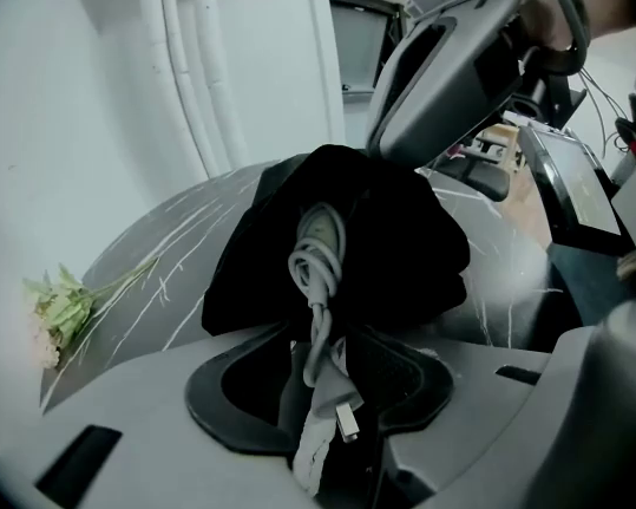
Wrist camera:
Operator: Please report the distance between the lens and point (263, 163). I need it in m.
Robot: The camera is 0.480 meters from point (263, 163).
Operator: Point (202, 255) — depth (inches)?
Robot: About 8.2 inches from the camera.
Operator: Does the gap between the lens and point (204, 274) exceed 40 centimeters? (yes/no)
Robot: no
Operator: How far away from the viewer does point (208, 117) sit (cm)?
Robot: Roughly 47.5 centimeters from the viewpoint.
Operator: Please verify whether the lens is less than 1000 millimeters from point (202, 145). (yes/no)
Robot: yes
